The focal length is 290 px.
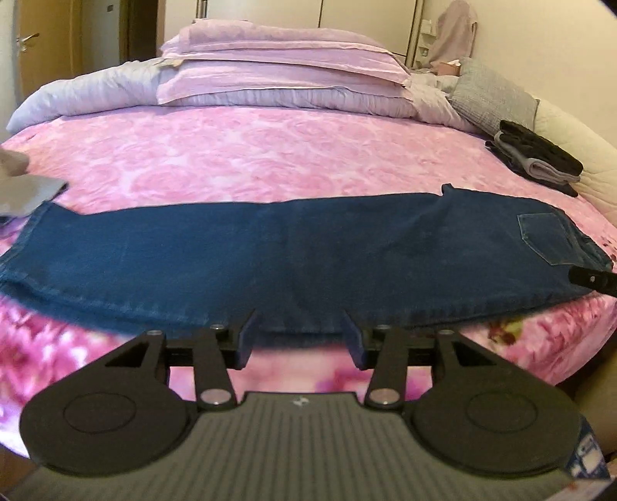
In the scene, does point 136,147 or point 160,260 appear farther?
point 136,147

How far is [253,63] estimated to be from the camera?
673 mm

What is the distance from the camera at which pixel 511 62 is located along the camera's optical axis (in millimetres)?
1058

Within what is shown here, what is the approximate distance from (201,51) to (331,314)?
776 millimetres

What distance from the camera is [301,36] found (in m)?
0.658

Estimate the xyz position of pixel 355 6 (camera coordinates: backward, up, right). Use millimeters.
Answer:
(-1610, 1869, 408)

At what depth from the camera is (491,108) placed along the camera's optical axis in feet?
2.709

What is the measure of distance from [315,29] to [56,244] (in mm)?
846

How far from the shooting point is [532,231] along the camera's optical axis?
35.2 centimetres

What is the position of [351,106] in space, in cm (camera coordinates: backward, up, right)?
(-78.7, 43.1, 14.9)

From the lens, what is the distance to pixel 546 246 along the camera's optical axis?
0.328m

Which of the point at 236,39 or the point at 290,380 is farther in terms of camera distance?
the point at 236,39

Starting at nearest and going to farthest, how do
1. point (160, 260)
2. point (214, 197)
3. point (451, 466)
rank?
point (451, 466)
point (160, 260)
point (214, 197)

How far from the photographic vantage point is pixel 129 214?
11.47 inches

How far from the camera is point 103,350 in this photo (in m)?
0.170

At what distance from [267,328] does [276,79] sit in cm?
73.1

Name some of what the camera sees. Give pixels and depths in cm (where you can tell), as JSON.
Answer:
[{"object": "pink bedspread", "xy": [270, 154], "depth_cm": 49.6}, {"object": "grey cloth", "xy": [23, 189]}]

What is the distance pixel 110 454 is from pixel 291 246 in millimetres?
242
